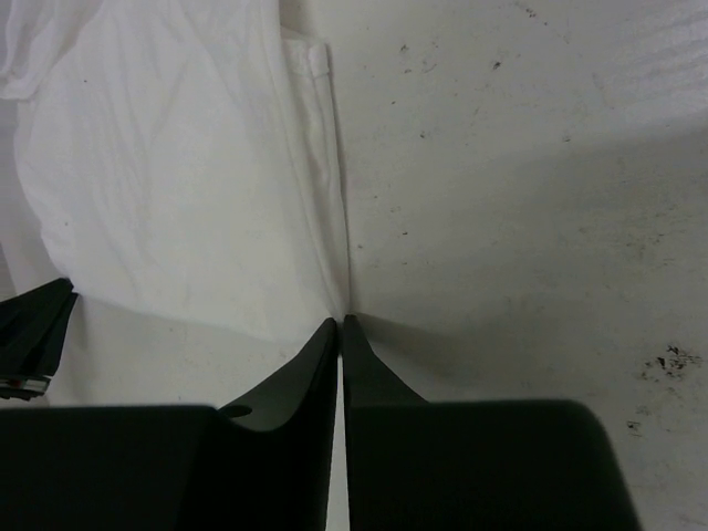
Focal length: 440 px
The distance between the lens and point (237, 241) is 18.5 cm.
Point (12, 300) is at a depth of 34.7 cm.
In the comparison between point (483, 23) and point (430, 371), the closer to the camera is point (483, 23).
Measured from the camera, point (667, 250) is 8.7 cm away.
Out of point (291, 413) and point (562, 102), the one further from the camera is point (562, 102).
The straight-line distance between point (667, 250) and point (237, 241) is 15.0 cm.
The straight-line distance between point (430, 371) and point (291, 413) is 7.2 cm.
